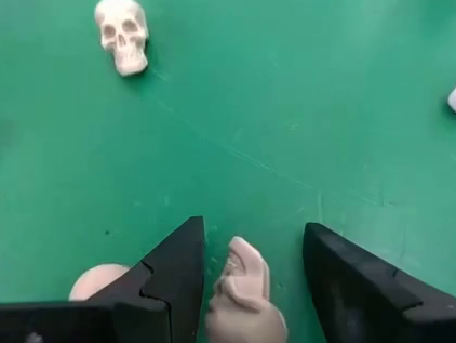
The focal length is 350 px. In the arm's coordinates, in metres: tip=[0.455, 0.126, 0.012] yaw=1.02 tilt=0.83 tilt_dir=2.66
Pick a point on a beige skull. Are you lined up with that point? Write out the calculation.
Beige skull: pixel (242, 300)
Going straight down, the gripper lands at: (262, 237)
Error right in the image ≈ -0.005 m
Error up in the image ≈ -0.021 m
Image right, in the arm's axes = (cos(yaw), sin(yaw)) = (cos(1.02), sin(1.02)) = (0.523, 0.852)
Image up, in the arm's axes = (-sin(yaw), cos(yaw)) = (-0.852, 0.523)
Move = error right × image right + error up × image up = -0.005 × (0.523, 0.852) + (-0.021) × (-0.852, 0.523) = (0.015, -0.015) m
Target = tip + move = (0.455, 0.126) + (0.015, -0.015) = (0.470, 0.111) m
Distance to move = √(0.015² + (-0.015)²) = 0.021 m
Lined up (within 0.02 m)? 0.021 ≥ 0.02, so no
